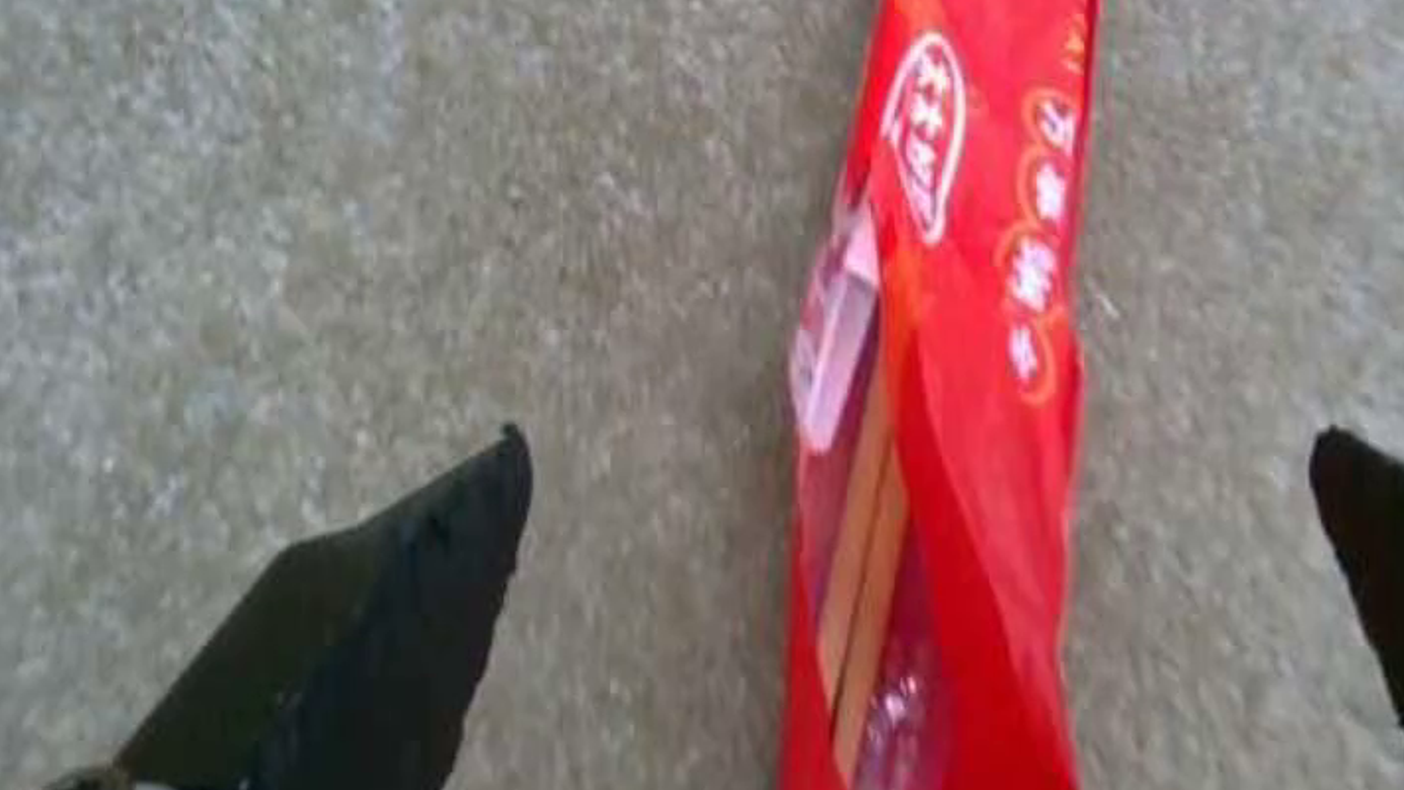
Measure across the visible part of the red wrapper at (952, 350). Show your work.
Actual span ≈ 5.7 cm
Opposite edges: (795, 336), (1078, 362)
Apparent span = sqrt((1078 - 795)^2 + (362 - 336)^2) = 284 px
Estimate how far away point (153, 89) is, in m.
0.197
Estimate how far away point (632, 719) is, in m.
0.179
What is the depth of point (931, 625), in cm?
15.9
